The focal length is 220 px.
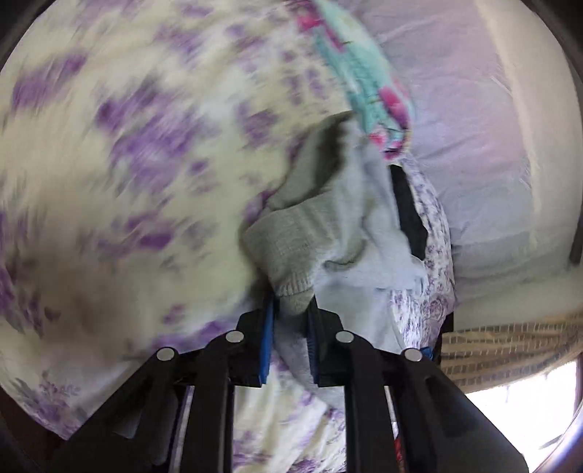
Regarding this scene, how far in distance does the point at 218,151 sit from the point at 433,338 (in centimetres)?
121.7

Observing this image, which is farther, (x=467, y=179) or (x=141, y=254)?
(x=467, y=179)

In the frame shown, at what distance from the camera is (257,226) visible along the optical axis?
0.429ft

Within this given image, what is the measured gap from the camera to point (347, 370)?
6.1cm

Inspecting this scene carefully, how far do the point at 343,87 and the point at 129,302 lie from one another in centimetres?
50.0

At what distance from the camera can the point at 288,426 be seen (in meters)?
0.124

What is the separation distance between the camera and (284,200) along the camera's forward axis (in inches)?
6.32

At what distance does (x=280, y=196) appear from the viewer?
0.528ft

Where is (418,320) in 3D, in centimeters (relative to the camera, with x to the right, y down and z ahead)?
(50.8, 31.9, 72.7)

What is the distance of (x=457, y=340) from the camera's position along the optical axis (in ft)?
2.528

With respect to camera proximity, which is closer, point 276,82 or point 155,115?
point 155,115

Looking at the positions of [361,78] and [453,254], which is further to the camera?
[453,254]

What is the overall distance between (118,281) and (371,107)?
0.501m

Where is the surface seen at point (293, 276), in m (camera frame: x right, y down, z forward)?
(0.002, 0.019, 0.115)

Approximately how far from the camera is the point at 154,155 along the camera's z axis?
8.8cm

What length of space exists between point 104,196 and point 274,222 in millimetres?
95

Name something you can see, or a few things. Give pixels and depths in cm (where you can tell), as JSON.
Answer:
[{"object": "black garment", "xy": [407, 215], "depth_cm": 58.8}, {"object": "grey pants", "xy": [349, 218]}, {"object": "purple-flowered bedspread", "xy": [120, 153], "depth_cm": 7.4}]

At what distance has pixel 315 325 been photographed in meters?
0.085
